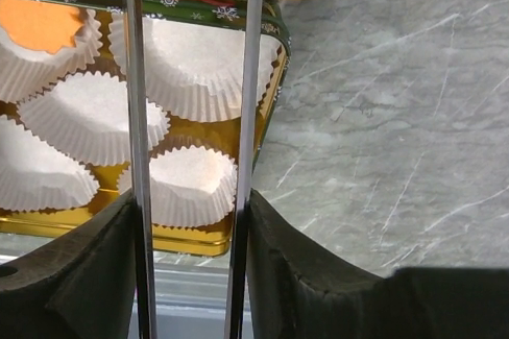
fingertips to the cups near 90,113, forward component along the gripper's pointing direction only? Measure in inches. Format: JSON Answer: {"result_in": 3.9}
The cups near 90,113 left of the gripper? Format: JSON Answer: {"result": true}
